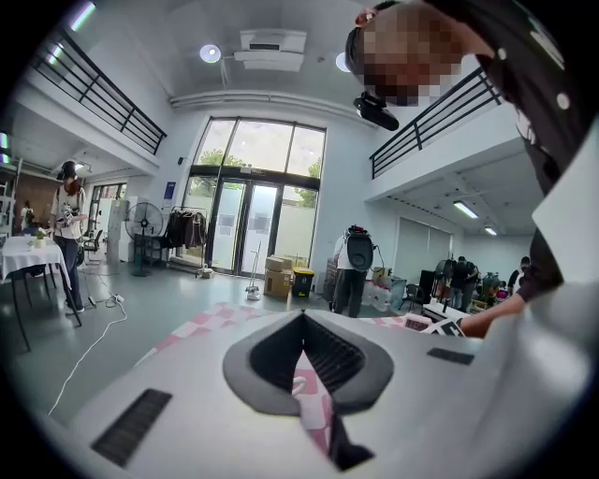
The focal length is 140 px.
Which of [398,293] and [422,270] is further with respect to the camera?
[422,270]

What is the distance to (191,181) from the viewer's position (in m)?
3.117

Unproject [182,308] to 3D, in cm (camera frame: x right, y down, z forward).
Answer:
(-159.0, 92.4, 149.7)

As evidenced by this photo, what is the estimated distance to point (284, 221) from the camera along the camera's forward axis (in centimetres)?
339.2

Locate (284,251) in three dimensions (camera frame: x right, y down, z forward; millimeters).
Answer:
(-345, 250, 3396)

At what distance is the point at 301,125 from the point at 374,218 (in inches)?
129.60

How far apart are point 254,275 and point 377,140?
14.766ft

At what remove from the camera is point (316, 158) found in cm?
343.8

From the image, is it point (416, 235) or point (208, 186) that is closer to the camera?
point (208, 186)

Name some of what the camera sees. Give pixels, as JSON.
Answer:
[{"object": "tall glass doors", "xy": [258, 210]}, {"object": "ceiling lamp", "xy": [211, 52]}]

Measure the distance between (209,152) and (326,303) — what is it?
15.655ft

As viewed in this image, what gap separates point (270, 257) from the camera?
277.8 centimetres

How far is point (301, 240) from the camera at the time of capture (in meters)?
3.434

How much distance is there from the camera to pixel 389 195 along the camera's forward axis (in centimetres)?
319.5

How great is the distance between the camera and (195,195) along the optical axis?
10.350 ft

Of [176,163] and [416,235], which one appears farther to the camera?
[416,235]

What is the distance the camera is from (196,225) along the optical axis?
8.909ft

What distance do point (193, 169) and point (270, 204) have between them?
95.68 inches
